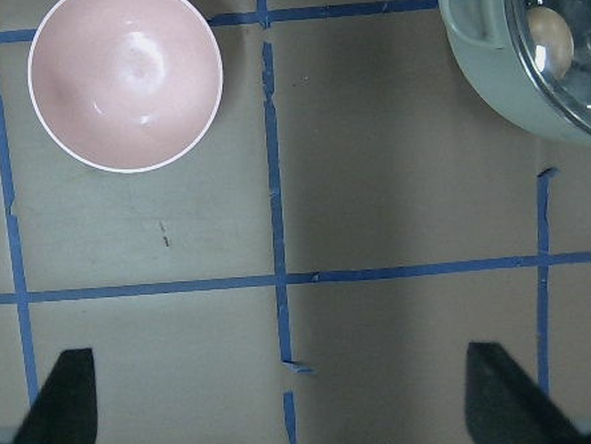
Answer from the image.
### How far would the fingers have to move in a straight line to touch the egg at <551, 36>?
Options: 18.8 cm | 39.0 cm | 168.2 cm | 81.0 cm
39.0 cm

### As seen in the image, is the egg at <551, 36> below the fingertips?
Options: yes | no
no

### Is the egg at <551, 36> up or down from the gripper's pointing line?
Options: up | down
up

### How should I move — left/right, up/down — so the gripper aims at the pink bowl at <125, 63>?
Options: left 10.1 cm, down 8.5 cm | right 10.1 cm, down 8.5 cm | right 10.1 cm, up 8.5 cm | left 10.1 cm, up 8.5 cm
left 10.1 cm, up 8.5 cm

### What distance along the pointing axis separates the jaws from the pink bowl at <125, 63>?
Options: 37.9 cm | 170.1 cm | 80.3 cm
37.9 cm

